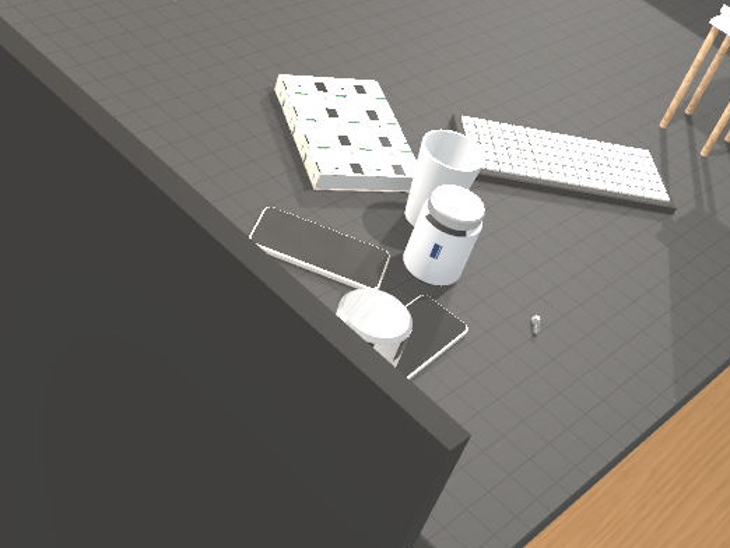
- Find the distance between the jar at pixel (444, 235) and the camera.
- about 4.3 feet
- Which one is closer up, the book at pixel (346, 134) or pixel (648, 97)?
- the book at pixel (346, 134)
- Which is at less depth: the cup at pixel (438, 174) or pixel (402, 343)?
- pixel (402, 343)
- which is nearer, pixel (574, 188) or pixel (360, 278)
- pixel (360, 278)
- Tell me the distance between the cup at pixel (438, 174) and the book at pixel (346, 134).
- about 0.6 feet
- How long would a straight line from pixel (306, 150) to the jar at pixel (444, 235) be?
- about 0.8 feet
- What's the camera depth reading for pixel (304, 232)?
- about 4.4 feet
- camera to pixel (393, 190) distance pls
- about 4.8 feet
